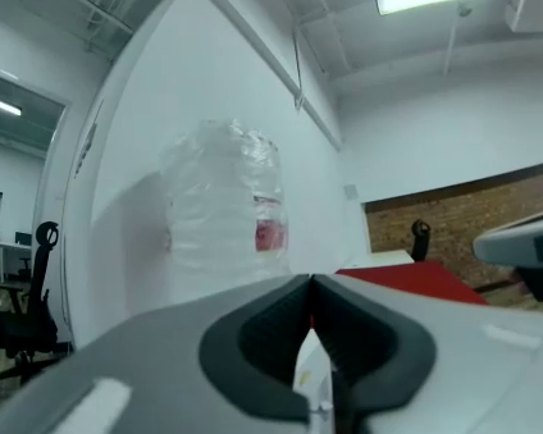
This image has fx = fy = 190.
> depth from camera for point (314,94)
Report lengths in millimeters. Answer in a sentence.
From where the picture was taken, point (314,94) is about 1430 mm away.
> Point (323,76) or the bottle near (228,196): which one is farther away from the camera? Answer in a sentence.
Between point (323,76) and the bottle near (228,196), the greater distance from the camera belongs to point (323,76).
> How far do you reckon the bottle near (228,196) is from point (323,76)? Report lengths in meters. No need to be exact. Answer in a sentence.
The straight-line distance between the bottle near (228,196) and point (323,76) is 2.28 m.
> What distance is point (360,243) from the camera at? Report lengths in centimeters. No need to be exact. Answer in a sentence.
The distance between the lens and point (360,243) is 209 cm.
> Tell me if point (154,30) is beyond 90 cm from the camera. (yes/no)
No
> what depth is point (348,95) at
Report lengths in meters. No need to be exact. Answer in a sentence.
Measured from the camera, point (348,95) is 2.18 m away.
